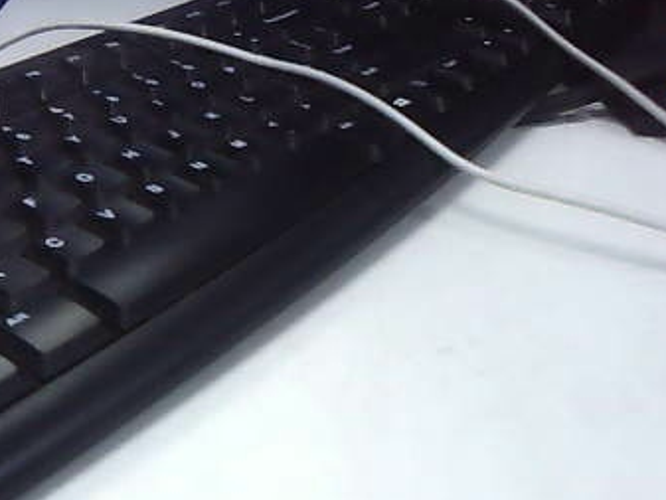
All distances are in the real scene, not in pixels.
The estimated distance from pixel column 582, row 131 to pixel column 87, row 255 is 23cm.
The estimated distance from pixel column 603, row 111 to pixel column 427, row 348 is 20cm.
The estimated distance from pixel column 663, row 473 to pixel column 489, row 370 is 5cm.
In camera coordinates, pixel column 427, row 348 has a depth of 25cm.
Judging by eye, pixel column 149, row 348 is 22cm from the camera.
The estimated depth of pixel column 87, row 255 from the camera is 23cm.
